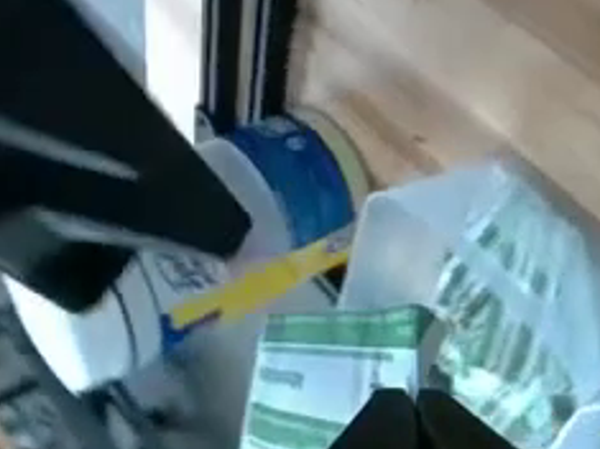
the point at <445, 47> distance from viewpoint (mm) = 432
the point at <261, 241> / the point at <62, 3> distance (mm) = 343
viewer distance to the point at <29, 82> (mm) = 150
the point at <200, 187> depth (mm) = 176
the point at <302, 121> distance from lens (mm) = 537
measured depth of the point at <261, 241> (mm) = 493
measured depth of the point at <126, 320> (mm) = 456
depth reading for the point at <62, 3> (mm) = 154
